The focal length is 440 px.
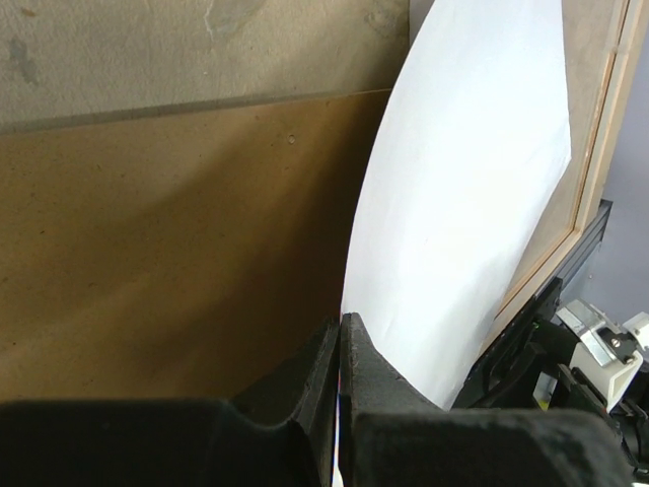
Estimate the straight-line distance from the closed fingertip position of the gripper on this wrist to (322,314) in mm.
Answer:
81

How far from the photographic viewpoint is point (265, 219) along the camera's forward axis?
181mm

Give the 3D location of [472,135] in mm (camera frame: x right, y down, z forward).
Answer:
(88, -64, 252)

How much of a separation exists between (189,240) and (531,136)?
28.2 cm

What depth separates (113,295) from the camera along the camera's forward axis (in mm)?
148

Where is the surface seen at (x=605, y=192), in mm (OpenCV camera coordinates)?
(452, -83, 658)

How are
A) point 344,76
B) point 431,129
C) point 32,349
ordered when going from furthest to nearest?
point 431,129
point 344,76
point 32,349

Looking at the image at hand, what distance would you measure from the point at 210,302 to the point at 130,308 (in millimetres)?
31

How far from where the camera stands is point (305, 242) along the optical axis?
202 millimetres

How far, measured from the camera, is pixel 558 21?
296 millimetres

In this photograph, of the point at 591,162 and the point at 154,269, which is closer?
the point at 154,269

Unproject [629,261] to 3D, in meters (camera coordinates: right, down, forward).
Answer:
(0.506, 0.029, 0.674)

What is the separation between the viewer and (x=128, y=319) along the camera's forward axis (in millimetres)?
155

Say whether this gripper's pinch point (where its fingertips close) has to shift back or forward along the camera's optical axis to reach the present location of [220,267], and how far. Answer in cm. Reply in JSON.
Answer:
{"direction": "forward", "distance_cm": 2.5}

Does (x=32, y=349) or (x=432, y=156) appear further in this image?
(x=432, y=156)

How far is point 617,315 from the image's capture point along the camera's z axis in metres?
0.733

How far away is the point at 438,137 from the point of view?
225 mm

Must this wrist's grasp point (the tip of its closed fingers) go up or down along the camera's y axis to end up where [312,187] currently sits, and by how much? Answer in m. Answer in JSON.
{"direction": "up", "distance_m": 0.051}

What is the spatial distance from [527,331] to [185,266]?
1.586ft

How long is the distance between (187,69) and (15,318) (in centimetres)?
8.8

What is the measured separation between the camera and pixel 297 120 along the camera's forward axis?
0.569 ft

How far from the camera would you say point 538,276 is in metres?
0.492

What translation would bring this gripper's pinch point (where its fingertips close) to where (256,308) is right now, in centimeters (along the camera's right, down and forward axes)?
(-3.6, 0.2, 4.6)

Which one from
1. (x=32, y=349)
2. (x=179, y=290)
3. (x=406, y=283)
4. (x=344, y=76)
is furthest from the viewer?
(x=406, y=283)

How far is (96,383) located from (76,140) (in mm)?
81
